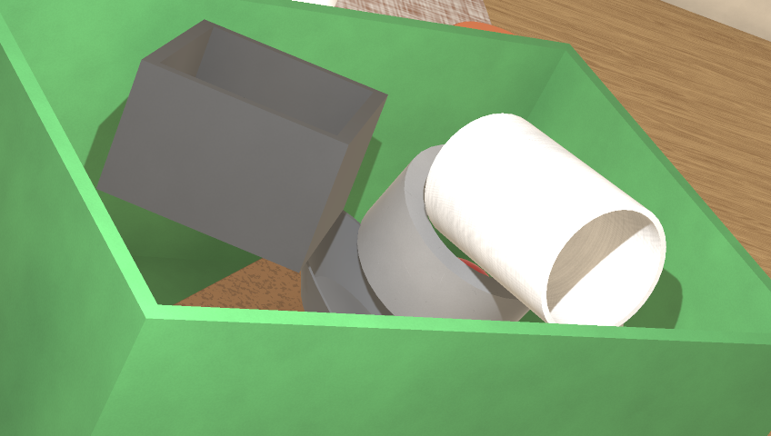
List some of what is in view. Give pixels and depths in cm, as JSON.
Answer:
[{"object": "bin", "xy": [241, 143], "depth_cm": 88.9}]

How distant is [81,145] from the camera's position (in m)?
1.03

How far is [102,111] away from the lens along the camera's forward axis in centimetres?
101.8

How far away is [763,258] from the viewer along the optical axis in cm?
320.0

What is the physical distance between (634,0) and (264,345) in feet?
10.41

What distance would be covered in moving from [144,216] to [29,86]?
0.23 metres

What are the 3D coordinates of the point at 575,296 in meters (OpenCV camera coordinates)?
(0.093, 0.039, 0.986)

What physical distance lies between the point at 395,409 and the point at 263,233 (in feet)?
0.34

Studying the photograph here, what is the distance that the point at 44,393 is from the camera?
2.686 feet

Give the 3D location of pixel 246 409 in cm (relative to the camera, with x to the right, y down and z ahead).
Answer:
(-5.6, 7.8, 81.6)

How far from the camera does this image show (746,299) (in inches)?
39.92

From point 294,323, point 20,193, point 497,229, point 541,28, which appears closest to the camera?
point 294,323

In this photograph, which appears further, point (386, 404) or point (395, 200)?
point (395, 200)

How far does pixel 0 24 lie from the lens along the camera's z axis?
34.95 inches

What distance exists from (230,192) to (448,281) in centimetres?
16.0

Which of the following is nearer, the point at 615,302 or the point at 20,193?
the point at 20,193

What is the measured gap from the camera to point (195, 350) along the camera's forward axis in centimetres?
77.9

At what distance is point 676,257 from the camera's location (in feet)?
3.46
